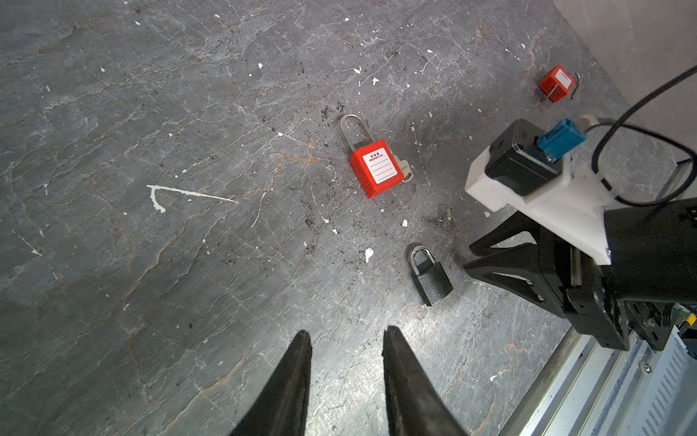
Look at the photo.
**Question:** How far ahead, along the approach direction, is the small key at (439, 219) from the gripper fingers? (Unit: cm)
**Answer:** 17.3 centimeters

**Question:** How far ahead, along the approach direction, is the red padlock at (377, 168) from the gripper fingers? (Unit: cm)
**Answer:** 17.1 centimeters

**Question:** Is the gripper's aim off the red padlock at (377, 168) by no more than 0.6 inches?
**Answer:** No

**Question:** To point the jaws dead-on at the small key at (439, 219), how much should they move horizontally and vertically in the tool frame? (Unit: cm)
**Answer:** Right: 10.4 centimeters and down: 4.6 centimeters

